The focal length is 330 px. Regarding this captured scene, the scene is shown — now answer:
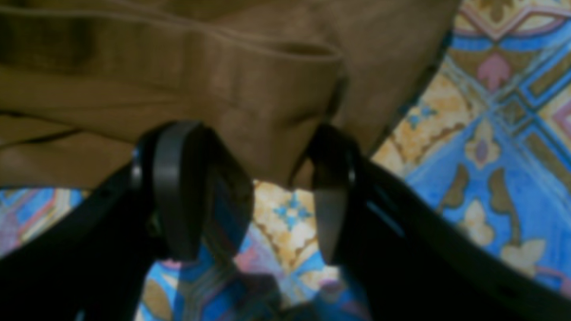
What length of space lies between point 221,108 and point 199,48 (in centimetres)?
2.0

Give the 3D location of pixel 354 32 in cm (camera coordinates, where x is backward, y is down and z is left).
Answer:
(-10.7, -4.0, -2.1)

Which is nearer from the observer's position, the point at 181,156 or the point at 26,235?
the point at 181,156

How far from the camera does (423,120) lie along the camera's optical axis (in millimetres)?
118

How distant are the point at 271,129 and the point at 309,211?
0.112 feet

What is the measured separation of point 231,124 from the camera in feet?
0.35

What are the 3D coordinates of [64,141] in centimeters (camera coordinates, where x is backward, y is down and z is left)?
(-10.9, -0.7, 7.9)

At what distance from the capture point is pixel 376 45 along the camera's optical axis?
0.11 m

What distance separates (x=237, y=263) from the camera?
0.12 metres

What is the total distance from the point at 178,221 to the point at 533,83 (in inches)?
4.90

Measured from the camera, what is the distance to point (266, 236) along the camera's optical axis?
117mm

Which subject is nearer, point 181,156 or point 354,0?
point 181,156

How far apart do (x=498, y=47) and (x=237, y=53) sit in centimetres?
9.0

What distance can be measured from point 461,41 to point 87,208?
127 mm

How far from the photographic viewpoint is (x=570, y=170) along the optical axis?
117 millimetres

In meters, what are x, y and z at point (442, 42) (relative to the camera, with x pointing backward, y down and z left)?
(-0.116, -0.040, -0.052)

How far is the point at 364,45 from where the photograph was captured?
0.348 ft

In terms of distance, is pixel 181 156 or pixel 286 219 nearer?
pixel 181 156

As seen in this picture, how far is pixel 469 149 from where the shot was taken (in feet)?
0.39

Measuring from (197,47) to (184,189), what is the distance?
0.05 meters

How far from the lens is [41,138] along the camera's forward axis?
107 millimetres
